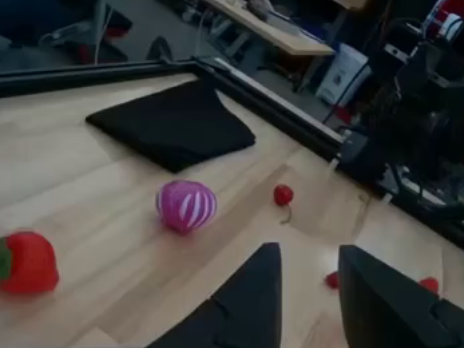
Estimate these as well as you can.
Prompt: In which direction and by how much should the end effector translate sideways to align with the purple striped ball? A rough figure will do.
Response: 8 cm left

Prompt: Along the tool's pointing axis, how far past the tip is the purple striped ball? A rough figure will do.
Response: approx. 26 cm

